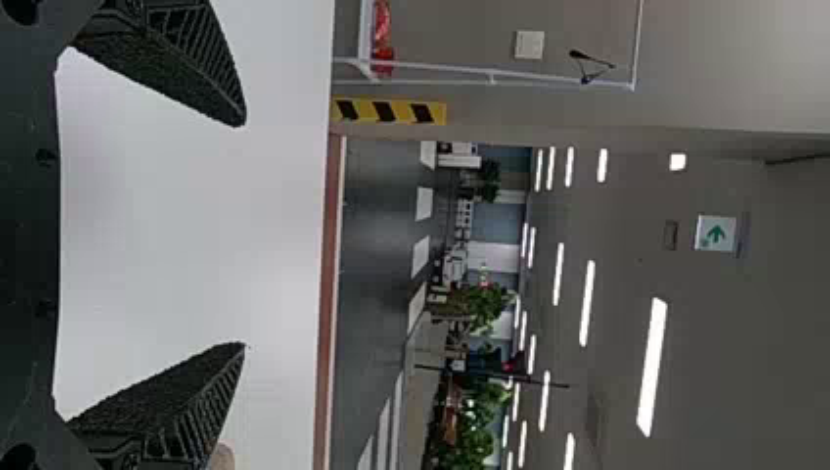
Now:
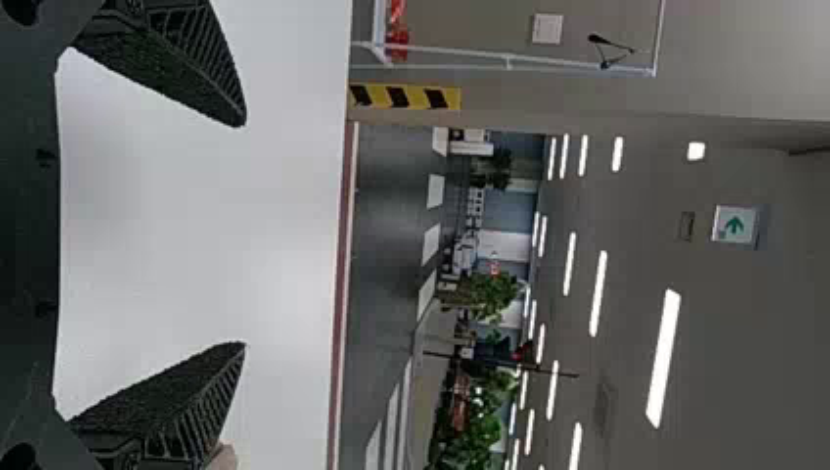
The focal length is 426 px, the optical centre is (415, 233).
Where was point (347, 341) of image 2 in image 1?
[337, 356]
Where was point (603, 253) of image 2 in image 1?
[591, 263]
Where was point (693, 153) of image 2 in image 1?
[675, 164]
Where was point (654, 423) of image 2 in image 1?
[645, 431]
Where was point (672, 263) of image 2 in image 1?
[659, 272]
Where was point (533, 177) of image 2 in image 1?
[520, 188]
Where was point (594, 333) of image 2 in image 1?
[584, 343]
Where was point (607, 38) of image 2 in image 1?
[588, 53]
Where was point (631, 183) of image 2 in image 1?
[616, 193]
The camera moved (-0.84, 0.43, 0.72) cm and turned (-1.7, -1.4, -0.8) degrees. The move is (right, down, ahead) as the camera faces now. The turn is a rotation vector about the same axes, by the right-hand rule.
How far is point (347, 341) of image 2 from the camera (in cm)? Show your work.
Match in image 1: (337, 356)
Lens distortion: small
Corrected for the turn = (337, 356) rotated by (1.7, 1.4, 0.8) degrees = (347, 341)
Shift in x = 347 - 347 = 0 px, too small to triangulate
Estimated depth ≈ 348.8 cm
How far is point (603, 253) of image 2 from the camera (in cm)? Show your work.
Match in image 1: (591, 263)
Lens distortion: small
Corrected for the turn = (591, 263) rotated by (1.7, 1.4, 0.8) degrees = (603, 253)
Shift in x = 603 - 603 = 0 px, too small to triangulate
Estimated depth ≈ 614.5 cm
